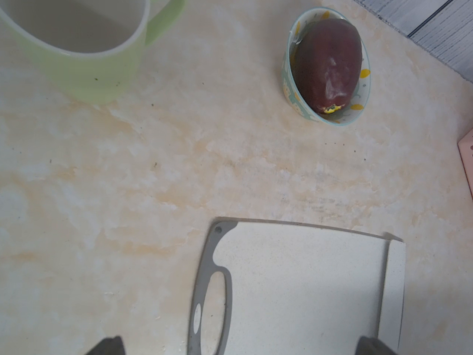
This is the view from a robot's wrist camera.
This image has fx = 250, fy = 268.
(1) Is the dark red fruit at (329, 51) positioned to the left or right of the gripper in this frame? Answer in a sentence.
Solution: In the photo, the dark red fruit at (329, 51) is found to the right of the gripper.
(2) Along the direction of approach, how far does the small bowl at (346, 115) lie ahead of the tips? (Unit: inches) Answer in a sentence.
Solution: The small bowl at (346, 115) lies ahead of the gripper tips, along the gripper axis, by 9.5 inches.
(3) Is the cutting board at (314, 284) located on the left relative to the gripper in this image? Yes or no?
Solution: No.
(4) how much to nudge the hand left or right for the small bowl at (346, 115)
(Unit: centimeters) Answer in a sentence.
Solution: Seen from the wrist camera, the small bowl at (346, 115) is offset from the fingertips by 13.8 centimeters right.
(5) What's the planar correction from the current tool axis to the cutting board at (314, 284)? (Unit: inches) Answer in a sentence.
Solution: To line the gripper up with the cutting board at (314, 284) in its own frame, it should move 4.4 inches right and 6.1 inches down.
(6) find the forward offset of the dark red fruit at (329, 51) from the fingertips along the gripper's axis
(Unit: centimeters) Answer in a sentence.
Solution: For the fingertips to be even with the dark red fruit at (329, 51), the arm must advance 22.5 centimeters.
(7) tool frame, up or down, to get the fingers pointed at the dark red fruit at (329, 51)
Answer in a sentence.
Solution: In the gripper frame, pointing straight at the dark red fruit at (329, 51) requires the gripper to move up.
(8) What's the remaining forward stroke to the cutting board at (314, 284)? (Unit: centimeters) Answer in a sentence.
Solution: In the pointing direction, the distance still to close between the jaws and the cutting board at (314, 284) is 18.5 centimeters.
